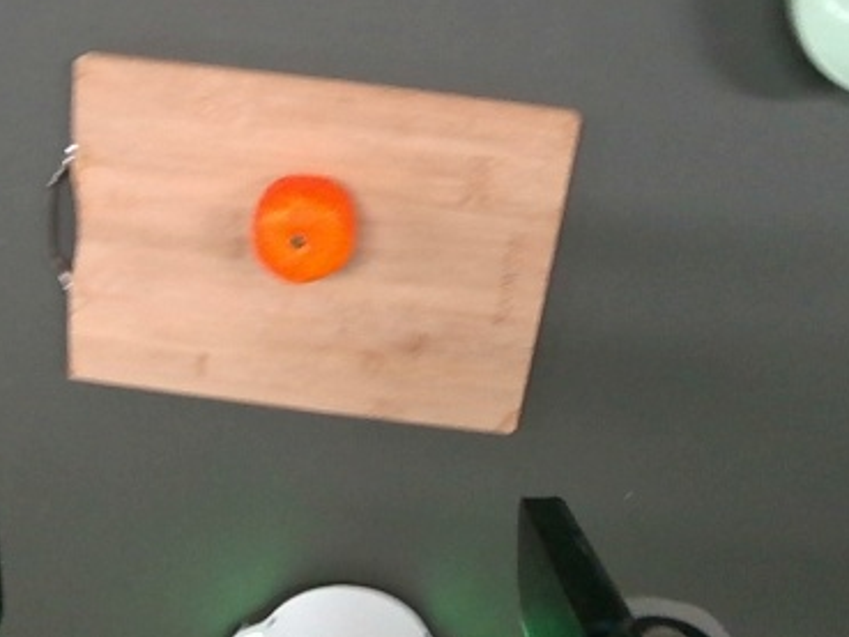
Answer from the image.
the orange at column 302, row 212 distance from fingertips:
39.3 cm
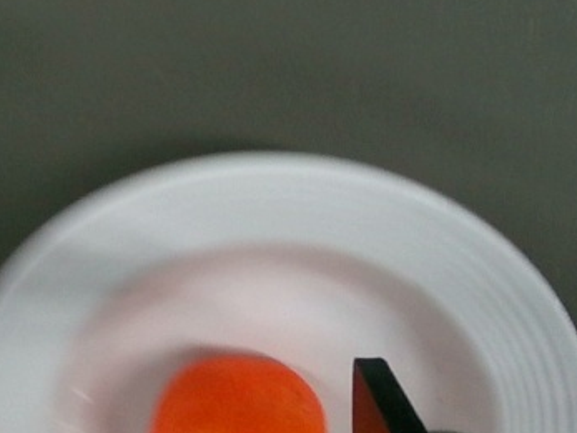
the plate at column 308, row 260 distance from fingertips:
7.6 cm
